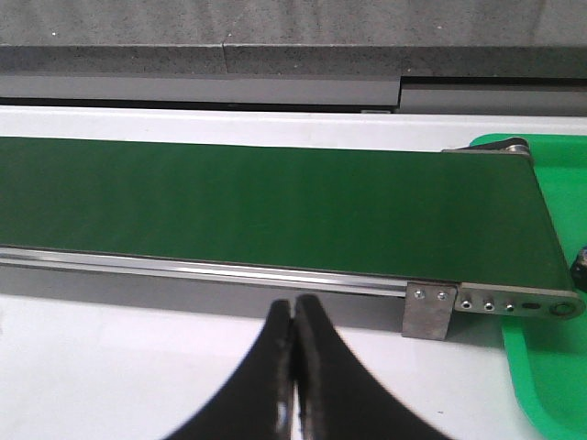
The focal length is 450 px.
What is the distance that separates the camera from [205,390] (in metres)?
0.35

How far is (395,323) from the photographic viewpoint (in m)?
0.38

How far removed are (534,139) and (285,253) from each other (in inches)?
12.58

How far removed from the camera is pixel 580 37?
0.52m

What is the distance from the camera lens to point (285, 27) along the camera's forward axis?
0.60 meters

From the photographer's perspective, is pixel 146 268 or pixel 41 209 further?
pixel 41 209

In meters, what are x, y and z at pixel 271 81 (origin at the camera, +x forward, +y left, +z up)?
(0.599, 0.025, 0.170)

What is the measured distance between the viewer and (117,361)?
1.211 ft

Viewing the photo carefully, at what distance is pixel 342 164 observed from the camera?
0.42 m

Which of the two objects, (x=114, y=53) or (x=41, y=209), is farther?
(x=114, y=53)

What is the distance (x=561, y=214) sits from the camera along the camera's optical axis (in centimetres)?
44.9

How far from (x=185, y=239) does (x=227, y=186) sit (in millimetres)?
69

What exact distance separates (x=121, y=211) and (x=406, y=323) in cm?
25.8

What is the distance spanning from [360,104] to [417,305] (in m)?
0.35

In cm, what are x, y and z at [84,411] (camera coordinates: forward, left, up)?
(34.1, 15.4, -15.1)

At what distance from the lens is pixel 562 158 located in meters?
0.49

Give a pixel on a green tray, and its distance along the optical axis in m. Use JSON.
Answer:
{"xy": [550, 358], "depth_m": 0.343}

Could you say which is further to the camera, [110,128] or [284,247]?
[110,128]
